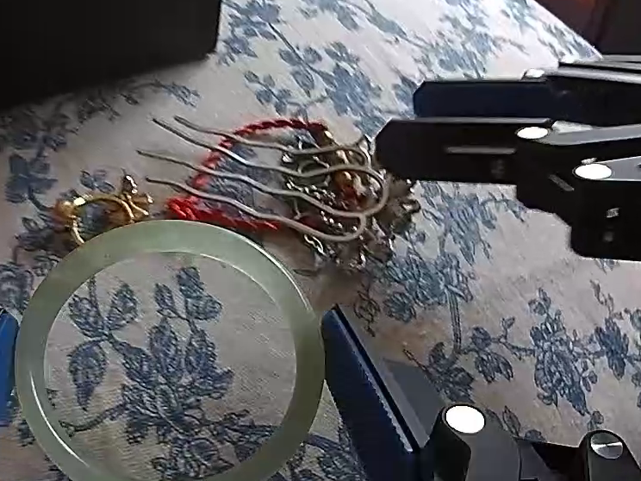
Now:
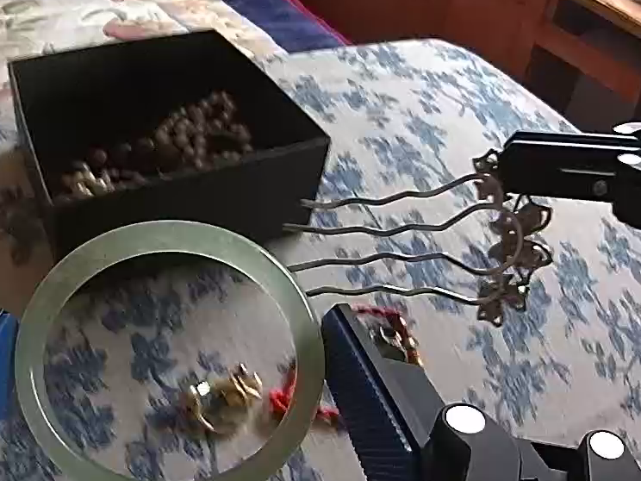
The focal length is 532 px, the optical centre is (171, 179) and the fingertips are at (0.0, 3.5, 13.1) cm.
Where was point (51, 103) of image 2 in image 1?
out of view
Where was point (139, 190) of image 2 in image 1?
out of view
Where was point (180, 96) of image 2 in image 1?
out of view
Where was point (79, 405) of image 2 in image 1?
out of view
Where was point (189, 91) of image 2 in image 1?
out of view
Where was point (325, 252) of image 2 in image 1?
[233, 76]
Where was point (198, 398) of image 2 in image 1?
[75, 215]
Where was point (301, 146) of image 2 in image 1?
out of view
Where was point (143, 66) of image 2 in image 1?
out of view
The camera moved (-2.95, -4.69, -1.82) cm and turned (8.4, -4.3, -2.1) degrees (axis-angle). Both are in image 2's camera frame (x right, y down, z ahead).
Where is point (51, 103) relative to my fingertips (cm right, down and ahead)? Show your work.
Match in image 1: out of view, so can't triangulate
Depth by eye ≈ 29.8 cm
Right of the camera ≈ -6.9 cm
Down from the camera ≈ -4.4 cm
Offset = (right, down, depth) − fingertips = (-6.9, -4.4, 29.8) − (0.0, 3.5, 13.1) = (-6.9, -7.9, 16.7) cm
Between the fingers? no
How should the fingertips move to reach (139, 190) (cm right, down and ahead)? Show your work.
Match in image 1: out of view, so can't triangulate
Depth by eye ≈ 20.2 cm
Right of the camera = (x − centre x) × depth / focal length = (139 − 171) × 20.2 / 532 = -1.2 cm
Down from the camera = (y − centre y) × depth / focal length = (190 − 179) × 20.2 / 532 = 0.4 cm
Offset = (right, down, depth) − fingertips = (-1.2, 0.4, 20.2) − (0.0, 3.5, 13.1) = (-1.2, -3.1, 7.1) cm
Between the fingers? no
